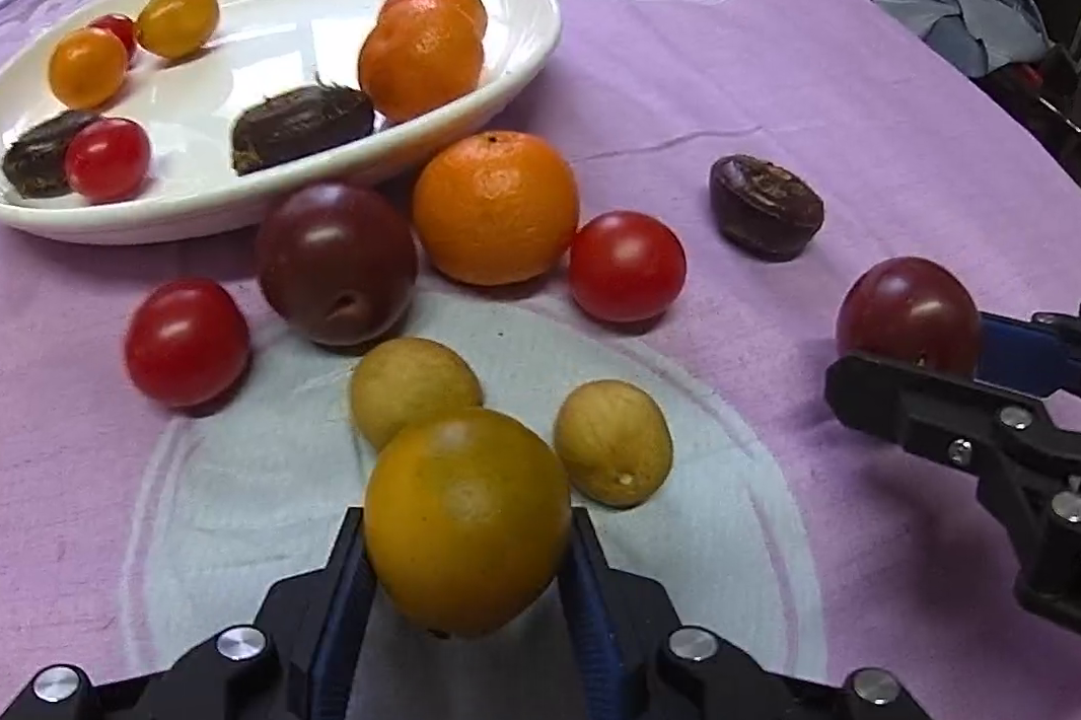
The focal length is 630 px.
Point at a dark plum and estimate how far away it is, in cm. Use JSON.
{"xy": [337, 262], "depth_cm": 13.9}
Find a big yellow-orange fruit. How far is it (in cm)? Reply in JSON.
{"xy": [462, 517], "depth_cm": 9.7}
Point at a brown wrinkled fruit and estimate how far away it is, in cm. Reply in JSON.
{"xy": [765, 206], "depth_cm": 17.3}
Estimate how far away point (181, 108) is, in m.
0.221
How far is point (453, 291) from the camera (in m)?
0.172
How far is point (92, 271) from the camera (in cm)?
17.2
